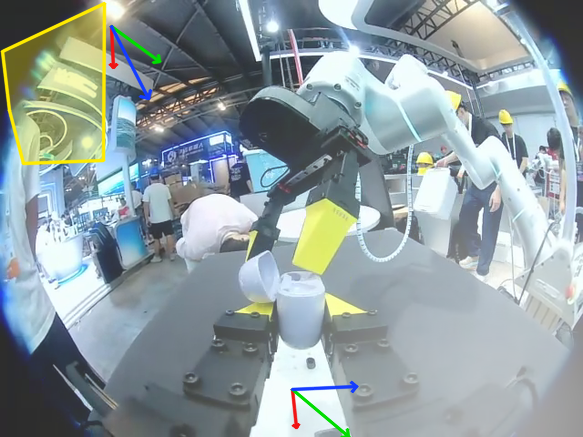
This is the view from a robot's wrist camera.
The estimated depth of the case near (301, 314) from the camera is 9cm.
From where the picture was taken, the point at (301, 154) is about 17cm away.
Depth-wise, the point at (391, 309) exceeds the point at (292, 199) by 4cm.
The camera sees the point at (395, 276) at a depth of 35cm.
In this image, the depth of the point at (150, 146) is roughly 464cm.
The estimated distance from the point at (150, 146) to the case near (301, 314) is 730cm.
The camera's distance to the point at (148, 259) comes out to 252cm.
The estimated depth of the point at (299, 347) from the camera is 9cm.
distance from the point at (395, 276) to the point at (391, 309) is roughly 11cm
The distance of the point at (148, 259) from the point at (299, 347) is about 362cm.
